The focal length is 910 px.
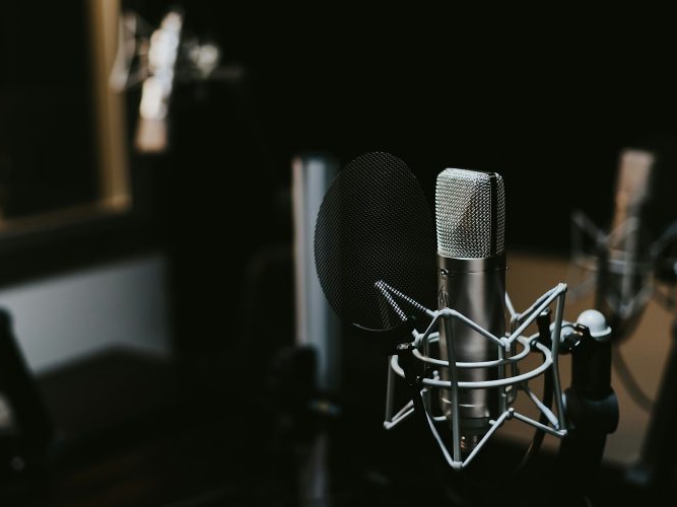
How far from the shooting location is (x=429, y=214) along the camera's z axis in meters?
0.92

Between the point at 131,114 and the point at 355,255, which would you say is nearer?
the point at 355,255

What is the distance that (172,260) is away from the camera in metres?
3.22

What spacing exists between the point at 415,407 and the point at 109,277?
7.88ft

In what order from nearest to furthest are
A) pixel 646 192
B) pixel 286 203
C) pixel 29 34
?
1. pixel 646 192
2. pixel 286 203
3. pixel 29 34

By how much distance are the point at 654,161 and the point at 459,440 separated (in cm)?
100

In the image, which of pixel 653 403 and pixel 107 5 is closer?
pixel 653 403

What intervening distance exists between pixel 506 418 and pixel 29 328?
2.25 meters

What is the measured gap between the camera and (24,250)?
9.28ft

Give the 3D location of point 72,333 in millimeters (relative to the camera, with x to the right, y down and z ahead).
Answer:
(-875, 262, 2979)

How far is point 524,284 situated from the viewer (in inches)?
76.8

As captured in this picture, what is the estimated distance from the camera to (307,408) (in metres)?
1.69

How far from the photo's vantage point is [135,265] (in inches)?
126

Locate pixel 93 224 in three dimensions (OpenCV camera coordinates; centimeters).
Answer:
(-83, -10, 306)

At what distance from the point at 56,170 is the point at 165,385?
1.01 metres

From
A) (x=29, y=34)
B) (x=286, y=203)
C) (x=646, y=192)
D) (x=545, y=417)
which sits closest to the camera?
(x=545, y=417)

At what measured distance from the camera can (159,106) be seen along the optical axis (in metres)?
1.86

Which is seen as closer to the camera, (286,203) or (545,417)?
(545,417)

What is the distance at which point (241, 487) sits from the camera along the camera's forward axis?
5.80 feet

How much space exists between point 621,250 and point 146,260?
6.48ft

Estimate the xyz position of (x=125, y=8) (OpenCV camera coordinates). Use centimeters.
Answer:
(-71, -82, 303)

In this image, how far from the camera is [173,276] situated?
323 cm

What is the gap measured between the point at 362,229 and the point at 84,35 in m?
2.47
